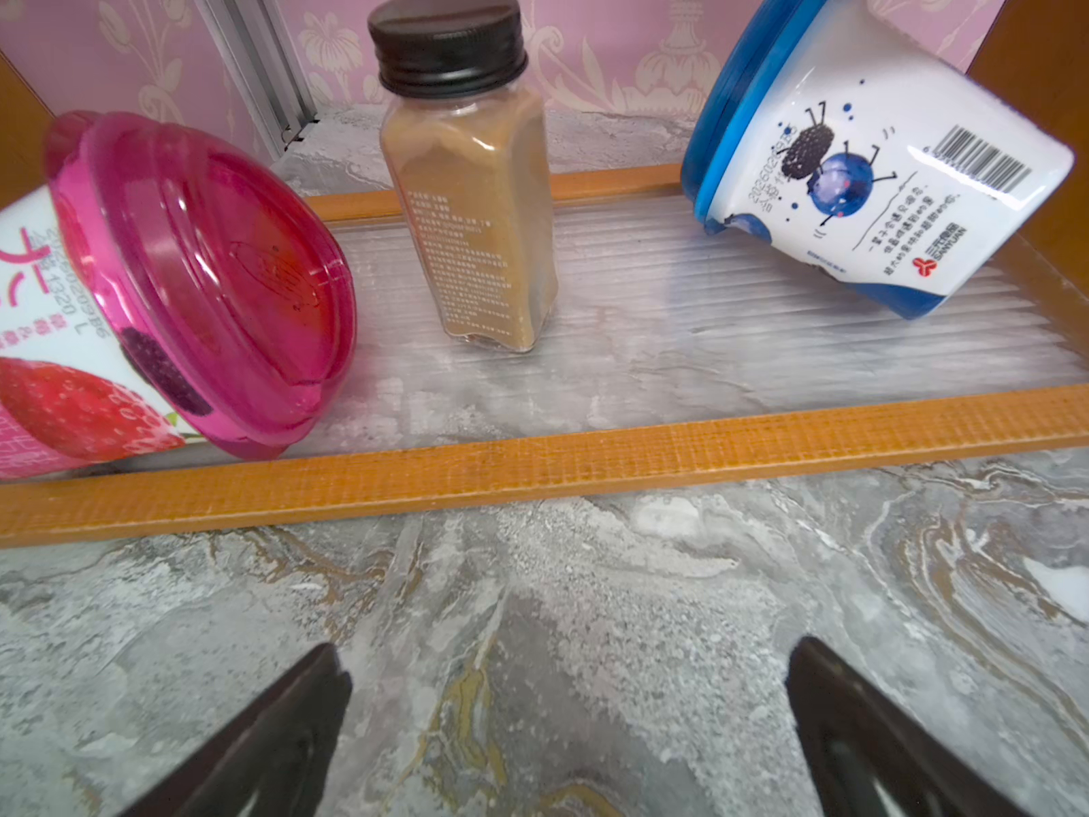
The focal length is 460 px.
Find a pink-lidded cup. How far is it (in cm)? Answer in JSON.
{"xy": [139, 313], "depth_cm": 11.6}
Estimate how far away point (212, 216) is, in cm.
12.7
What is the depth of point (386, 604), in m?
0.147
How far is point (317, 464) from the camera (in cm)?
16.1
